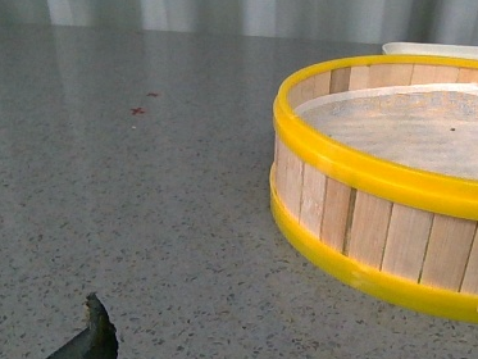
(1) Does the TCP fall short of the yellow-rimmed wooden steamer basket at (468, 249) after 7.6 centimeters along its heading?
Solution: Yes.
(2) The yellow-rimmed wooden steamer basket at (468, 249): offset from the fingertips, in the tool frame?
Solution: Right 7.0 centimeters, down 4.3 centimeters, forward 10.2 centimeters.
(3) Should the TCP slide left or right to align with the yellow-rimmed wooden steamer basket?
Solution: Right.
